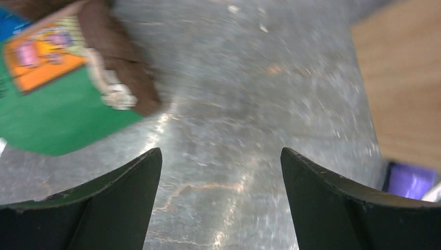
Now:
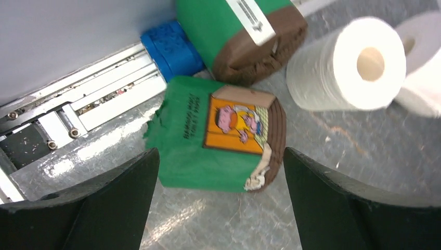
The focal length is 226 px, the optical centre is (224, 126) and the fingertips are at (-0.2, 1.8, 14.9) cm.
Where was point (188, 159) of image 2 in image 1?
[20, 114]
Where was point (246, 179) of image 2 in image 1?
[101, 98]
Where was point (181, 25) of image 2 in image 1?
out of view
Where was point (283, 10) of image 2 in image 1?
out of view
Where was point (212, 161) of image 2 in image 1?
[46, 101]
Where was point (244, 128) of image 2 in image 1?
[50, 49]
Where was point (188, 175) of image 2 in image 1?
[44, 130]
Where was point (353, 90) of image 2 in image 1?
out of view
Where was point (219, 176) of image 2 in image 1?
[70, 112]
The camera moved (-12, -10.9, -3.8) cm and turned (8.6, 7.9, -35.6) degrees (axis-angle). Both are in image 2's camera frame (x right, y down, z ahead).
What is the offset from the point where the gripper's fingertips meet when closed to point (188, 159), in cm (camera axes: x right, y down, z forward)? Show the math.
Same point in image 1: (20, 114)
Lens distortion: small
Without the rotation = (20, 114) rotated by (-8.6, -7.9, 35.6) degrees = (9, 9)
Disparity in x = 9 − 188 = -179 px
Pixels from centre = 9 − 224 = -215 px
Depth = (focal length × move right − pixels from centre × move ahead) ÷ disparity = (226 × (-12) − (-215) × (-3.8)) ÷ (-179) = (-2712 − 817) ÷ (-179) = -3529 ÷ (-179) = 19.7 cm
Right of the camera = (x − centre x) × depth ÷ focal length = (188 − 224) × 19.7 ÷ 226 = -3.1 cm
Down from the camera = (y − centre y) × depth ÷ focal length = (159 − 126) × 19.7 ÷ 226 = 2.9 cm
Offset = (right, down, depth) − fingertips = (-3.1, 2.9, 19.7) − (-0.2, 1.8, 14.9) = (-2.9, 1.1, 4.8) cm
Between the fingers? no
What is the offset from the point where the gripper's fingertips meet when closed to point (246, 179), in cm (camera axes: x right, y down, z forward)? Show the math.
Same point in image 1: (101, 98)
Lens distortion: small
Without the rotation = (101, 98) rotated by (-8.6, -7.9, 35.6) degrees = (96, 50)
Disparity in x = 96 − 246 = -150 px
Pixels from centre = 96 − 224 = -128 px
Depth = (focal length × move right − pixels from centre × move ahead) ÷ disparity = (226 × (-12) − (-128) × (-3.8)) ÷ (-150) = (-2712 − 486.4) ÷ (-150) = -3198.4 ÷ (-150) = 21.3 cm
Right of the camera = (x − centre x) × depth ÷ focal length = (246 − 224) × 21.3 ÷ 226 = 2.1 cm
Down from the camera = (y − centre y) × depth ÷ focal length = (179 − 126) × 21.3 ÷ 226 = 5.0 cm
Offset = (right, down, depth) − fingertips = (2.1, 5.0, 21.3) − (-0.2, 1.8, 14.9) = (2.3, 3.2, 6.4) cm
Between the fingers? no
